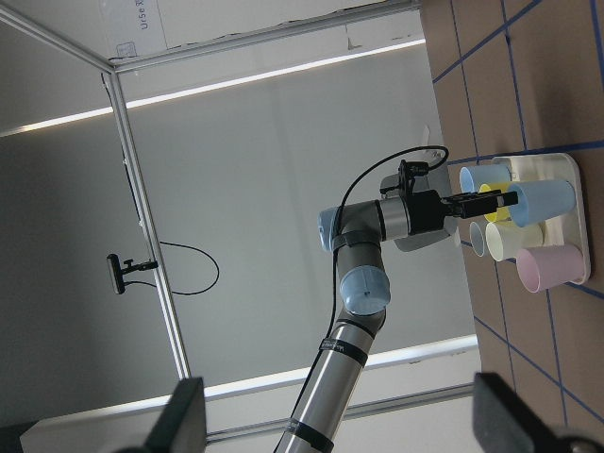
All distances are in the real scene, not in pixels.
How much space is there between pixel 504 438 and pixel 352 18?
1.39 m

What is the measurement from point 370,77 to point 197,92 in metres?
0.98

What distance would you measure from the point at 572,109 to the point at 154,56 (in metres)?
1.13

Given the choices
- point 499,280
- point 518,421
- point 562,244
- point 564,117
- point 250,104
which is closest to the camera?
point 518,421

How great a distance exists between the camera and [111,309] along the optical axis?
8.437 feet

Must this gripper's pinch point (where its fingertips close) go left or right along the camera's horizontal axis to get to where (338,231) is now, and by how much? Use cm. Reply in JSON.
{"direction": "right", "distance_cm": 4.5}

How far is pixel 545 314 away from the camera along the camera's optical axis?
89.0 cm

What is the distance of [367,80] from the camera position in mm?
2456

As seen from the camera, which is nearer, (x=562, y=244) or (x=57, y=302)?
(x=562, y=244)

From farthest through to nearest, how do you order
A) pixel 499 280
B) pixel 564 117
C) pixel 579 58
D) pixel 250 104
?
pixel 250 104 > pixel 499 280 > pixel 564 117 > pixel 579 58

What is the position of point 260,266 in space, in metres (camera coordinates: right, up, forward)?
(-0.256, -0.233, 2.555)

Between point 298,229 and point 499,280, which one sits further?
point 298,229

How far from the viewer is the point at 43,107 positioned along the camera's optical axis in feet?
8.20

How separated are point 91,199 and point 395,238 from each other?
2.26 metres

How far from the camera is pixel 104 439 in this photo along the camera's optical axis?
8.431 ft

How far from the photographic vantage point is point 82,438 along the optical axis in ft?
8.45

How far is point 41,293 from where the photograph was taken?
8.509 feet

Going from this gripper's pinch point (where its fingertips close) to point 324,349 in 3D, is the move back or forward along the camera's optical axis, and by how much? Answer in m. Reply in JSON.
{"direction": "forward", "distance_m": 0.550}

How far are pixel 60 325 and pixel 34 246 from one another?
0.49m

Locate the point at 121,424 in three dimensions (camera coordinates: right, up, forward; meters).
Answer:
(-1.073, -1.162, 2.572)

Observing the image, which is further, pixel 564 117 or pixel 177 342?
pixel 177 342

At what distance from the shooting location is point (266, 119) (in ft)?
8.21

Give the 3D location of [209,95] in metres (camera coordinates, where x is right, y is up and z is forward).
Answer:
(-0.543, 0.748, 2.511)

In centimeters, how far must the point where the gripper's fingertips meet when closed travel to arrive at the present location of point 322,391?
55.1

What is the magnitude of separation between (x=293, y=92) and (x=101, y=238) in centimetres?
139.2

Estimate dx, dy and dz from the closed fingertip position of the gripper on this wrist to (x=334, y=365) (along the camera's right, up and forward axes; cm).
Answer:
(3.6, -16.0, 52.7)

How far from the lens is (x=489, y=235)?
86.9cm
